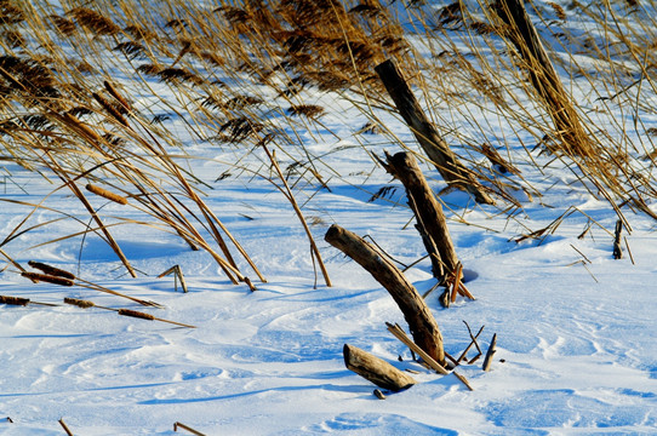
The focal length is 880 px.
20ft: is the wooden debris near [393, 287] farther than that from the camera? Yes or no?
no
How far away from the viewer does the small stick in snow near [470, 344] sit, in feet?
The depth is 7.9ft.
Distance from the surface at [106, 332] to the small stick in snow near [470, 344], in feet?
Roughly 3.5ft.
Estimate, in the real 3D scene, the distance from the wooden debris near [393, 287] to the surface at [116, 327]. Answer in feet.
About 2.8ft.
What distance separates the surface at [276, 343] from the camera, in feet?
It's roughly 8.5ft from the lens.
